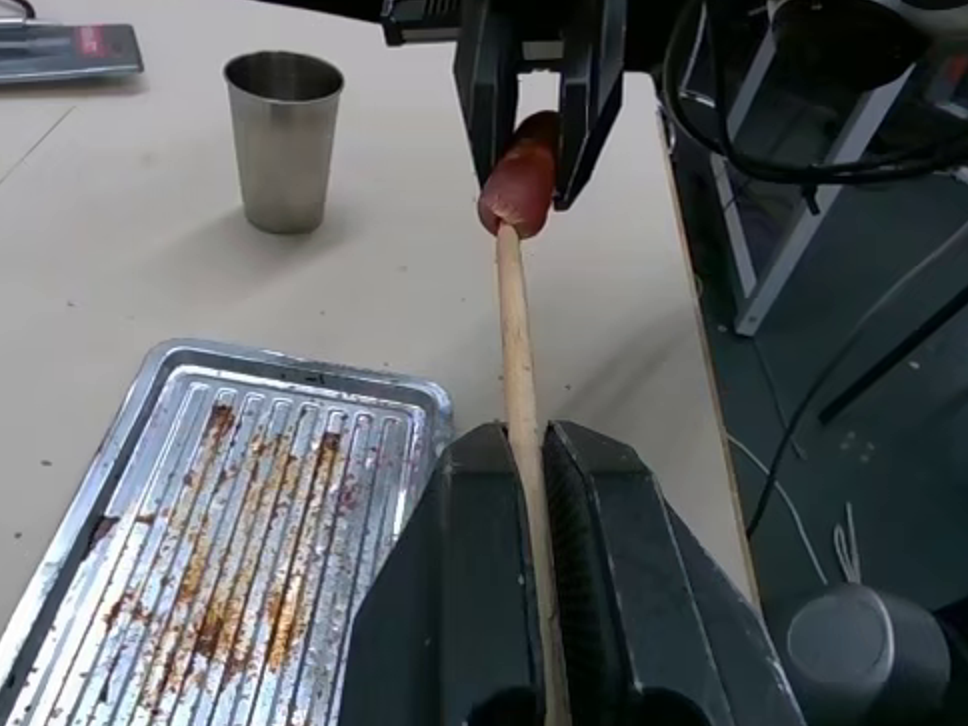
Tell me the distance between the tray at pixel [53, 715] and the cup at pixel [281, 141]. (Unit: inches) 11.3 inches
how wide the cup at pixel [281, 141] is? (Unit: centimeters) 5.2 centimeters
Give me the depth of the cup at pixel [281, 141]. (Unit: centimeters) 40.9 centimeters
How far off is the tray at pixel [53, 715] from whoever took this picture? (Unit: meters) 0.247 meters
